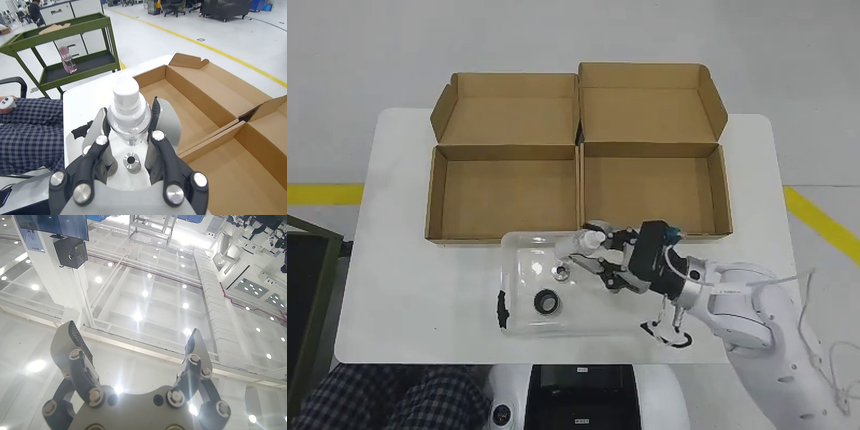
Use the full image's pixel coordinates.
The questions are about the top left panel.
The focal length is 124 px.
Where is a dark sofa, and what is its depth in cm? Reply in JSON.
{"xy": [229, 0], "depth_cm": 204.6}
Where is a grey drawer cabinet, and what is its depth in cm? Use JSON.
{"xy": [76, 7], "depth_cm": 136.3}
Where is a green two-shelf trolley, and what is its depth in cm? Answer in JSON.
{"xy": [81, 63], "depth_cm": 115.3}
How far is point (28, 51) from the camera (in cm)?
267.8
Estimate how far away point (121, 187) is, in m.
0.292
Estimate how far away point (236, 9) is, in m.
2.122
